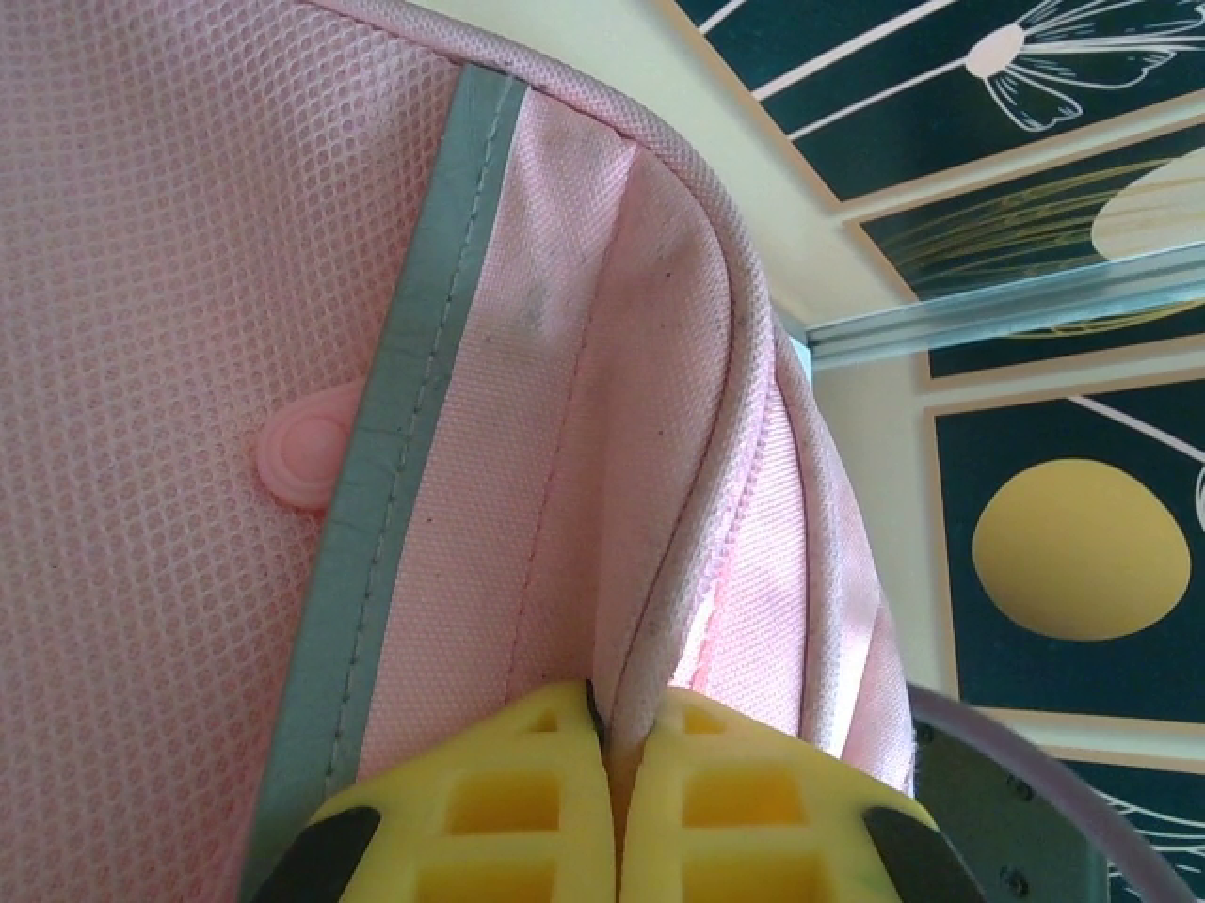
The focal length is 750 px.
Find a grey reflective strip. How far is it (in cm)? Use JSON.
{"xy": [405, 471], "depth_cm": 10.2}
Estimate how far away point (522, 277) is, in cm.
10.9
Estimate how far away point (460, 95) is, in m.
0.109
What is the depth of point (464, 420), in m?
0.106
